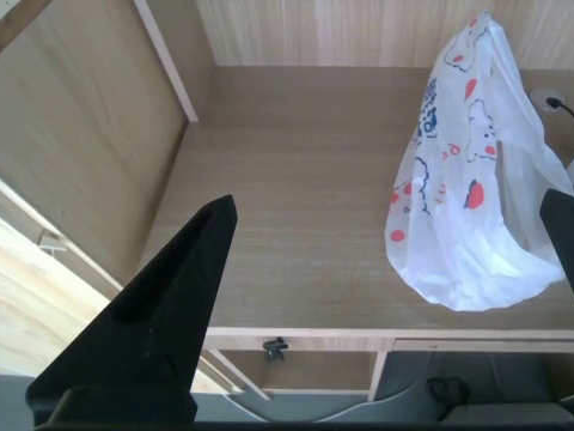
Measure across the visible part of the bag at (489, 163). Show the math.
Physical size ≈ 21.0 cm
Edges: (404, 152), (566, 173)
Size in pixels = √((566 − 404)² + (173 − 152)²) = 163 px
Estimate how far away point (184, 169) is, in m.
0.572
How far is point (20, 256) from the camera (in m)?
0.400
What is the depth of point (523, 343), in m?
0.504
